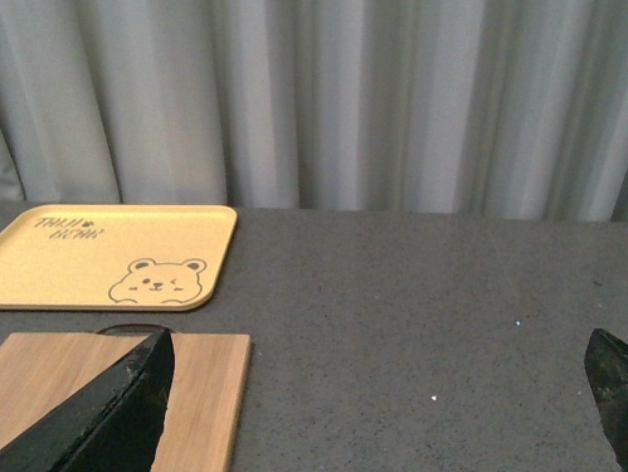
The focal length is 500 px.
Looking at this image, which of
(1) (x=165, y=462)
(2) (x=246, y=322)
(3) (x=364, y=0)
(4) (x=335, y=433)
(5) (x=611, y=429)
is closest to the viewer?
(5) (x=611, y=429)

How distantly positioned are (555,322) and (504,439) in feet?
0.58

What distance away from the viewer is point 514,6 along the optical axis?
2.059 feet

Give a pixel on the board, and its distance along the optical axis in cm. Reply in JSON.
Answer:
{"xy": [208, 410], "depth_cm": 41.0}

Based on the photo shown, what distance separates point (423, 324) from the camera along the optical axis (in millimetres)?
528

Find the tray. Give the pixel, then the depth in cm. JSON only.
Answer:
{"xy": [88, 256], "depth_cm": 65.5}

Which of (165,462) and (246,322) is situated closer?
(165,462)

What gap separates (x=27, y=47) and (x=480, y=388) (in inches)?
26.03

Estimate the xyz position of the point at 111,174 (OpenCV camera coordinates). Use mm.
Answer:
(-306, -94, 764)

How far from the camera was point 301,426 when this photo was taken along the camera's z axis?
0.42 metres

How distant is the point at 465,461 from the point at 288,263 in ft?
1.05

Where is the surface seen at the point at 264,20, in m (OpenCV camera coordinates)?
(-0.062, -0.272, 0.629)

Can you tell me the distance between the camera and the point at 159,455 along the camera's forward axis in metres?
0.38

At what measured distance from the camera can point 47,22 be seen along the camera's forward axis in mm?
624

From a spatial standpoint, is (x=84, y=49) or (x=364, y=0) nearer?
(x=364, y=0)

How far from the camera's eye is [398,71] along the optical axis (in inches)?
27.03

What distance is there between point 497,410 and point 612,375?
0.38m

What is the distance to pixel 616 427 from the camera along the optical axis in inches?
3.50

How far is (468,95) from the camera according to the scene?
65.7 centimetres
